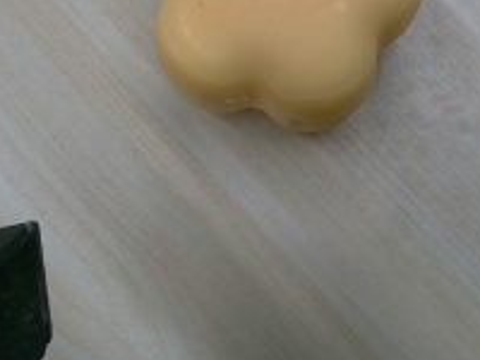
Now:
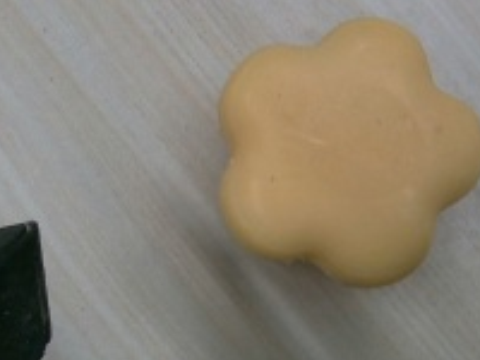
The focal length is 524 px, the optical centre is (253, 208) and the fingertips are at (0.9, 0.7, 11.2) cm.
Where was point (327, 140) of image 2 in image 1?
out of view
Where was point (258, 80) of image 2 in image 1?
out of view
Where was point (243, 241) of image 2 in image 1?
[180, 75]
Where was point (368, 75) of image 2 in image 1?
out of view
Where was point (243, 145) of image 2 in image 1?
out of view
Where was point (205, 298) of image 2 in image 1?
[161, 169]
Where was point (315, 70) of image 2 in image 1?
out of view
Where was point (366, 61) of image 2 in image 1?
out of view
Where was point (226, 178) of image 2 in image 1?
[160, 17]
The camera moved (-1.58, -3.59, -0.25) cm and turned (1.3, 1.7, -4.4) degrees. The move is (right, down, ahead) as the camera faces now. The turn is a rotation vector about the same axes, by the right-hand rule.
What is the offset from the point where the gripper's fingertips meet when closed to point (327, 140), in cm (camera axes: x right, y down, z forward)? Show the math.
Same point in image 1: out of view, so can't triangulate
Estimated depth ≈ 11.6 cm
Right of the camera = (x − centre x) × depth / focal length = (327 − 253) × 11.6 / 524 = 1.6 cm
Down from the camera = (y − centre y) × depth / focal length = (140 − 208) × 11.6 / 524 = -1.5 cm
Offset = (right, down, depth) − fingertips = (1.6, -1.5, 11.6) − (0.9, 0.7, 11.2) = (0.7, -2.2, 0.4) cm
Is that point where the fingertips would close? no
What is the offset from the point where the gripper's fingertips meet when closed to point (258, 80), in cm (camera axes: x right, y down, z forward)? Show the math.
Same point in image 1: out of view, so can't triangulate
Estimated depth ≈ 12.0 cm
Right of the camera = (x − centre x) × depth / focal length = (258 − 253) × 12.0 / 524 = 0.1 cm
Down from the camera = (y − centre y) × depth / focal length = (80 − 208) × 12.0 / 524 = -2.9 cm
Offset = (right, down, depth) − fingertips = (0.1, -2.9, 12.0) − (0.9, 0.7, 11.2) = (-0.8, -3.6, 0.8) cm
Is that point where the fingertips would close? no
